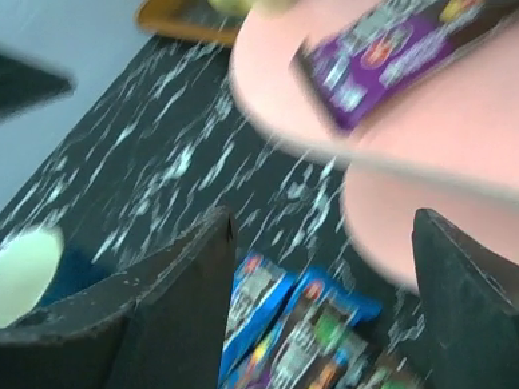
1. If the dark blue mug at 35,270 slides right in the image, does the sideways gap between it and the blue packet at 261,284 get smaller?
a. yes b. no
a.
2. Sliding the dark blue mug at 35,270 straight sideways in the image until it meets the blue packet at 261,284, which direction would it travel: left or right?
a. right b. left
a.
